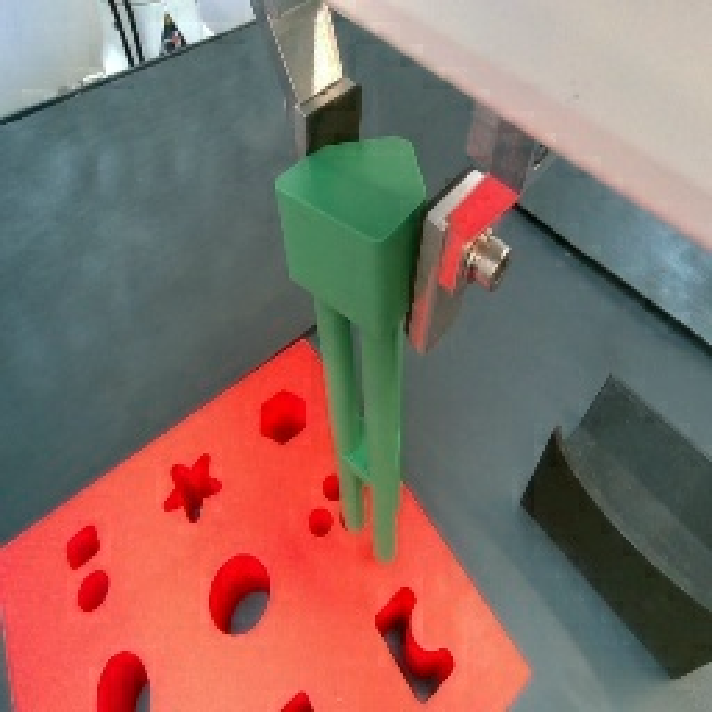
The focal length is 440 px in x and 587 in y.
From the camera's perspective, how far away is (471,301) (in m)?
0.439

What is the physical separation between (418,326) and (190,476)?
22.4cm

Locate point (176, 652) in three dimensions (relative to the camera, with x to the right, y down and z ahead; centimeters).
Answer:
(-9.5, 12.2, 24.0)

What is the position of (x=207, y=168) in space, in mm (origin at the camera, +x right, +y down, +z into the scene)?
(-120, -122, 369)

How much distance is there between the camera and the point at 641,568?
259mm

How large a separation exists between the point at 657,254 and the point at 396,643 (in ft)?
1.236

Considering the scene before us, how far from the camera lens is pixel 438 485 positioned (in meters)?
0.341

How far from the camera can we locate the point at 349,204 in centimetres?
12.2

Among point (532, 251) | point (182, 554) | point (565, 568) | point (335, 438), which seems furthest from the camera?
point (532, 251)

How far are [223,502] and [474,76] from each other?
25.4 centimetres

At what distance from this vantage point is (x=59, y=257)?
323 millimetres

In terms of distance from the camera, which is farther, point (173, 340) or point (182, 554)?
point (173, 340)

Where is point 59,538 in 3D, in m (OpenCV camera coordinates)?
(-0.182, 0.085, 0.273)

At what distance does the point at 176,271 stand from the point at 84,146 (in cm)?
9.5

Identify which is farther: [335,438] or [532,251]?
[532,251]

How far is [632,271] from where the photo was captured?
43.5cm

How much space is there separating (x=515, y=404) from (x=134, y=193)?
1.124ft

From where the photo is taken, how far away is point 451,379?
1.287ft

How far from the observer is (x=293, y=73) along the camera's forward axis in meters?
0.125

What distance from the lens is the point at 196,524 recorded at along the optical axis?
27.6 centimetres

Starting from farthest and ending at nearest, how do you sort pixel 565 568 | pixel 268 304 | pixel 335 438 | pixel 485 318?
pixel 485 318 > pixel 268 304 > pixel 565 568 > pixel 335 438

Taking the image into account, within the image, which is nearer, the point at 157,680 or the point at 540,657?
the point at 157,680

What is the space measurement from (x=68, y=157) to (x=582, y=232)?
48.3cm
